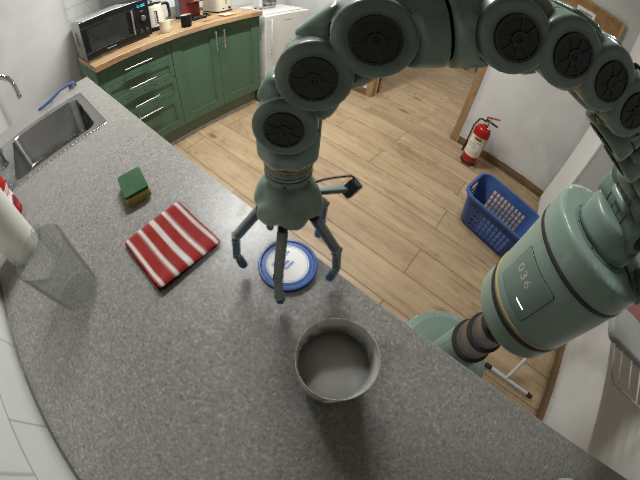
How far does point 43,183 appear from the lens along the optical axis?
0.620 m

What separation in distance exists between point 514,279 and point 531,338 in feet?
0.479

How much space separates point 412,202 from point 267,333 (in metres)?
1.699

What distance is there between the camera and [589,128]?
4.638ft

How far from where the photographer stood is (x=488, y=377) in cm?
127.5

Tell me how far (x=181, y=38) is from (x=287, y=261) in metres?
1.953

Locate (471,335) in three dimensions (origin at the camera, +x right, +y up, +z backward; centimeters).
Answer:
(47.7, -30.1, -81.4)

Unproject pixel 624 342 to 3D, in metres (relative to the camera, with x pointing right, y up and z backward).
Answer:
(0.897, -0.302, -0.497)

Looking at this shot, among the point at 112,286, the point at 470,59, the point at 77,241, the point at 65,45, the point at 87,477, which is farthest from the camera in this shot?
the point at 65,45

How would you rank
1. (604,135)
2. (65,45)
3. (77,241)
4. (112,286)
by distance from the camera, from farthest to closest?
1. (65,45)
2. (77,241)
3. (112,286)
4. (604,135)

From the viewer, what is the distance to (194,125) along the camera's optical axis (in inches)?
87.11

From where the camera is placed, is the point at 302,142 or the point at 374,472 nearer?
the point at 302,142

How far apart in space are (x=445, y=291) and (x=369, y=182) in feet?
2.987

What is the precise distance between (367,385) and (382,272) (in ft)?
4.309

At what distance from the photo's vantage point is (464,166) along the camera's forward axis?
2274 mm

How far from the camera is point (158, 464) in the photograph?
1.027 ft

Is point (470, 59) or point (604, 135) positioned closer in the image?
point (470, 59)

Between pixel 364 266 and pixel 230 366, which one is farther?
pixel 364 266

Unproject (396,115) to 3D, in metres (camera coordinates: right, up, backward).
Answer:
(0.743, 1.210, -2.634)

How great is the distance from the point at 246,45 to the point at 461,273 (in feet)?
7.709

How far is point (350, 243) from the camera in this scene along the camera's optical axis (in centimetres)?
170.5

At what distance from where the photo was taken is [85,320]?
1.403 ft

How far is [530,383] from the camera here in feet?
4.082
